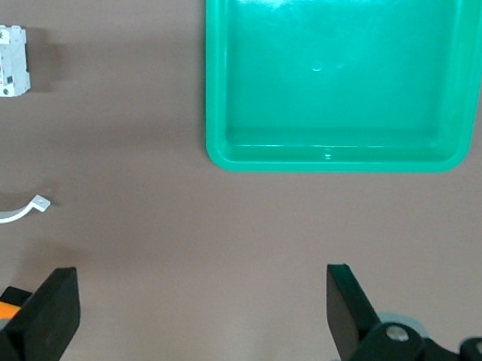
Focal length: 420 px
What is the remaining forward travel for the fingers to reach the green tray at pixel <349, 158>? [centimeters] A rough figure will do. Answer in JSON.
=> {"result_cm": 37}
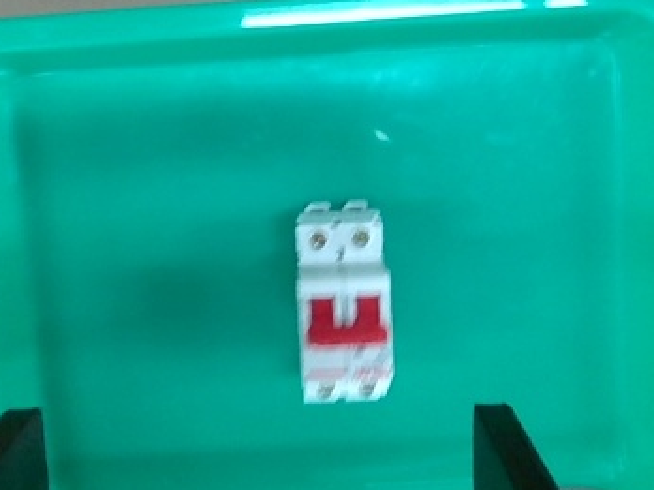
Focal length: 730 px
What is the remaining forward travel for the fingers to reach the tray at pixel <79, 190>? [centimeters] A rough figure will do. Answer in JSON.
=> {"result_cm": 18}
